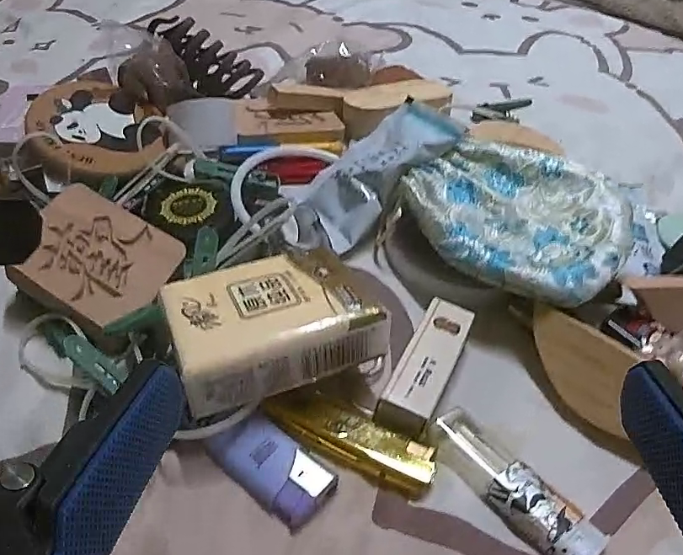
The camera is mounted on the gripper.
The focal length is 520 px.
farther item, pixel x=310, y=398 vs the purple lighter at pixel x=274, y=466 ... Pixel x=310, y=398.
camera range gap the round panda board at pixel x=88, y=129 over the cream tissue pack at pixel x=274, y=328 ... 10.7 cm.
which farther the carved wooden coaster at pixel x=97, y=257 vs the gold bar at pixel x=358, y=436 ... The carved wooden coaster.
